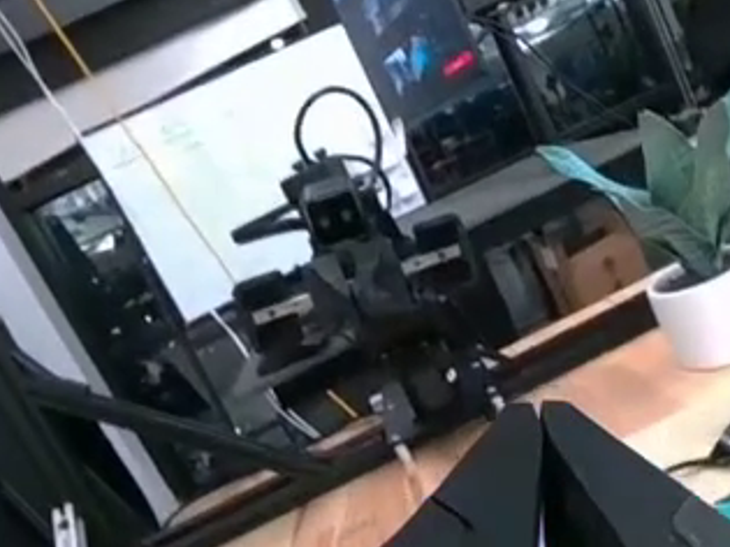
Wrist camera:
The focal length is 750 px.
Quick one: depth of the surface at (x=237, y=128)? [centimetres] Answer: It's roughly 317.4 cm from the lens.
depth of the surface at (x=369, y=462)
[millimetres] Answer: The camera is 753 mm from the surface at (x=369, y=462).
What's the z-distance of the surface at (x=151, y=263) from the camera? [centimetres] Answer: It's roughly 325.7 cm from the lens.
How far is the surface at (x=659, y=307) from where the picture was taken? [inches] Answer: Close to 23.9 in.
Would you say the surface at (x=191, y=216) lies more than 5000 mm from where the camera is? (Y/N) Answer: N
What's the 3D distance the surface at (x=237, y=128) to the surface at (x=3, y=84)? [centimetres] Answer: roughly 103.1 cm
